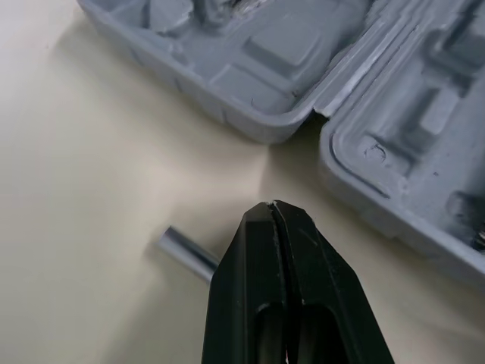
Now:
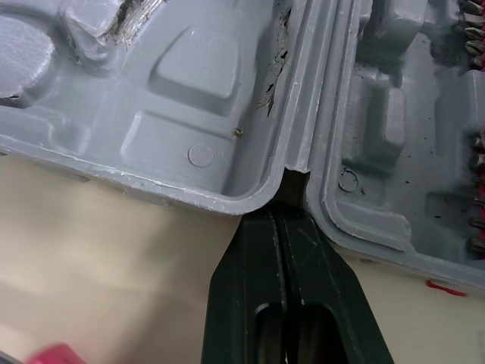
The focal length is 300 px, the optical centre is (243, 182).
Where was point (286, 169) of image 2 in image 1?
moved
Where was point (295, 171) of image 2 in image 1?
moved
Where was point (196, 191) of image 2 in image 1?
moved
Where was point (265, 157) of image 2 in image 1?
moved
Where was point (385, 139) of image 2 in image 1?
moved
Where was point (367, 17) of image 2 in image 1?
moved
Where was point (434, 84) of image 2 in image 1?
out of view
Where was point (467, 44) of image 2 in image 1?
out of view
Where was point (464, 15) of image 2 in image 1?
out of view
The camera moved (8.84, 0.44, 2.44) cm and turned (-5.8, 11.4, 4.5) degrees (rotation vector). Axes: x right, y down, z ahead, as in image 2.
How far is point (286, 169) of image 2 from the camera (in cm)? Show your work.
Match in image 1: it moved, so can't triangulate
Estimated depth ≈ 8.0 cm
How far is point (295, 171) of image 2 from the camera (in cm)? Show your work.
Match in image 1: it moved, so can't triangulate
Estimated depth ≈ 8.0 cm
